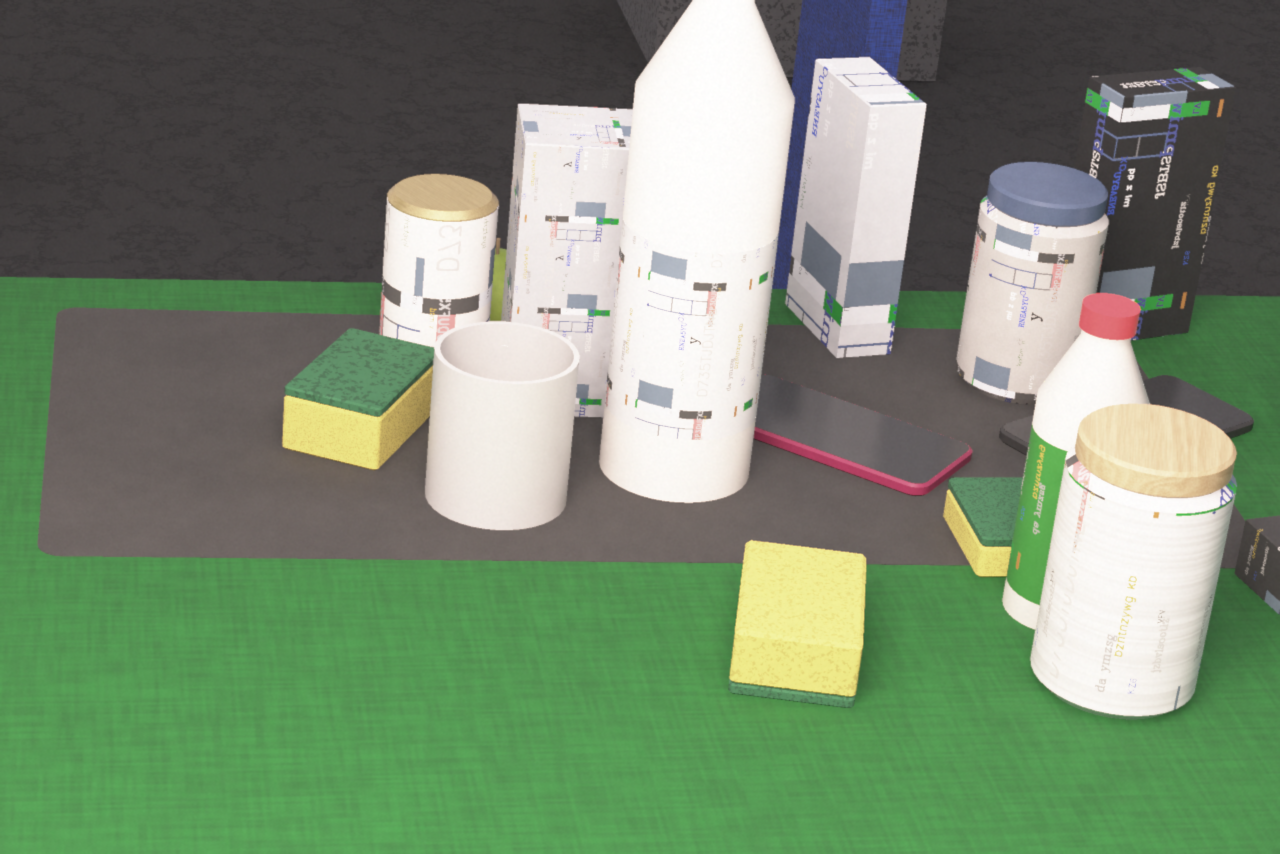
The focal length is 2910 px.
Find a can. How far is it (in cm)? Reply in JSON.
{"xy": [437, 257], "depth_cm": 170.5}
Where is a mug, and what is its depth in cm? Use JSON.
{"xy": [501, 425], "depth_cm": 158.2}
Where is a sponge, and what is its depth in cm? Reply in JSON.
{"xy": [799, 624], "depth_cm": 147.4}
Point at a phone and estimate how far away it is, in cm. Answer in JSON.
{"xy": [855, 438], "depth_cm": 173.6}
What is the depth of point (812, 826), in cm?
137.8
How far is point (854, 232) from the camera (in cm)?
181.7
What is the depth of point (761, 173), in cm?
158.2
